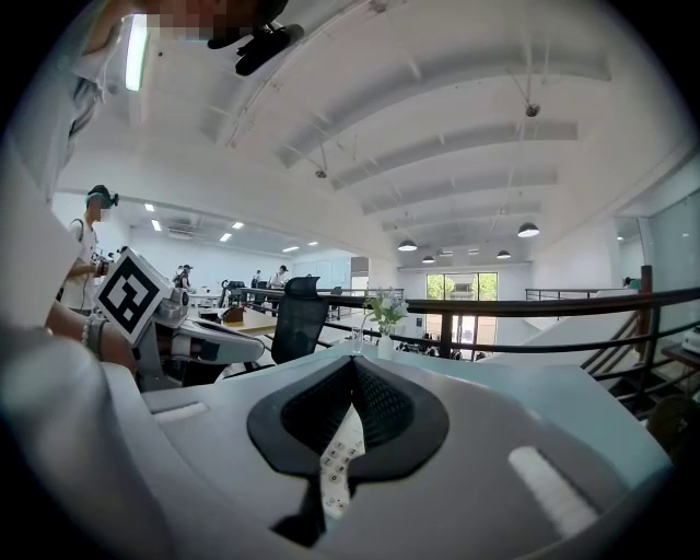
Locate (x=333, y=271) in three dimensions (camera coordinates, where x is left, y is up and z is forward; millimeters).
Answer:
(704, 172, 6071)

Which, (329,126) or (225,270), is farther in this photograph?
(225,270)

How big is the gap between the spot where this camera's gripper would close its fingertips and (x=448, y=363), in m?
0.744

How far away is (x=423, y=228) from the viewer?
5.594 m

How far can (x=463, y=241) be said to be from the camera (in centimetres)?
553.7

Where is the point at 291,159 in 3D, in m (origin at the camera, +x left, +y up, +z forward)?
(1.251, 2.425, 2.882)

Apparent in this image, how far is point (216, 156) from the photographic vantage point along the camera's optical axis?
207.0cm

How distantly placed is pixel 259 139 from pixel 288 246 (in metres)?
4.100

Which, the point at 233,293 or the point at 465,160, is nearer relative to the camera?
the point at 465,160

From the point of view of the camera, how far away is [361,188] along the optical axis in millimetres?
4168

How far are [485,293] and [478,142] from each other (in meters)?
5.026

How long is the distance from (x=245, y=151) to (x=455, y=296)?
7.501m

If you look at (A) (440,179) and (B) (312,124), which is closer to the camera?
(B) (312,124)

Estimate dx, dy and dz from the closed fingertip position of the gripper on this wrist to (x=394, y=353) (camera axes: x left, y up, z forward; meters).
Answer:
(-0.216, -0.330, 0.652)

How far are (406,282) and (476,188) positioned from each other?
14.819 feet

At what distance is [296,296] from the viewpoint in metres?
1.203

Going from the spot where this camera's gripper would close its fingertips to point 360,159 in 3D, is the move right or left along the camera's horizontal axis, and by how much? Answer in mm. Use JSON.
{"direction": "right", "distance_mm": 188}

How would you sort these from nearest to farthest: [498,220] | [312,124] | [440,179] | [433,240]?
1. [312,124]
2. [440,179]
3. [498,220]
4. [433,240]

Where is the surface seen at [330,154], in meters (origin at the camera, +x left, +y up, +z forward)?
(0.425, 2.444, 2.865)

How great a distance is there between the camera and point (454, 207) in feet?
14.264

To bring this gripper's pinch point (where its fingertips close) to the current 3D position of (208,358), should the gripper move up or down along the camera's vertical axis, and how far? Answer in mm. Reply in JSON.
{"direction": "down", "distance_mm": 30}

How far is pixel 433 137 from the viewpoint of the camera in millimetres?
2382

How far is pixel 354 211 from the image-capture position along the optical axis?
4.949m

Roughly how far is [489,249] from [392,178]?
4514 mm

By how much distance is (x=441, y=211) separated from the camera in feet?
15.381

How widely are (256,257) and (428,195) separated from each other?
19.230ft

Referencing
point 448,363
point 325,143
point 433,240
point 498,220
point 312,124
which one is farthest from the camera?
point 433,240
